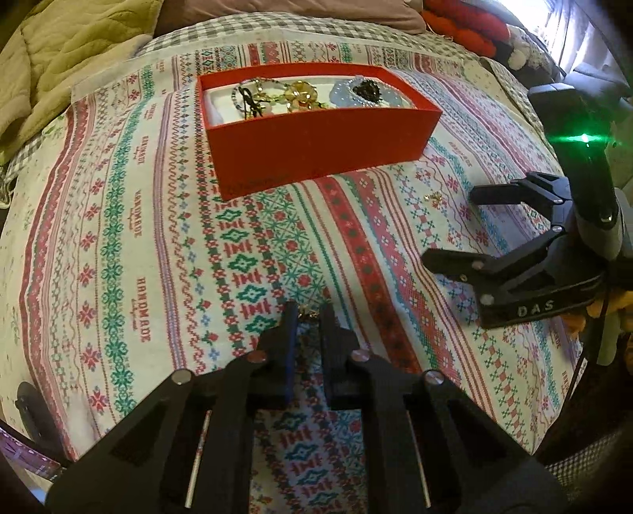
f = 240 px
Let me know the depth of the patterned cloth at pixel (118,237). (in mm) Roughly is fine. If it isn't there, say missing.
132 mm

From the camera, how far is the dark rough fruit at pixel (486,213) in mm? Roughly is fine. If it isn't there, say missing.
missing

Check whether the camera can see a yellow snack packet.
no

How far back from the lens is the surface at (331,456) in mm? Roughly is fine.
88 mm

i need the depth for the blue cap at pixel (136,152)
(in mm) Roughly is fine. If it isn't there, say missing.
missing

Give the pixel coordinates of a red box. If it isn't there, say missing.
(316,150)

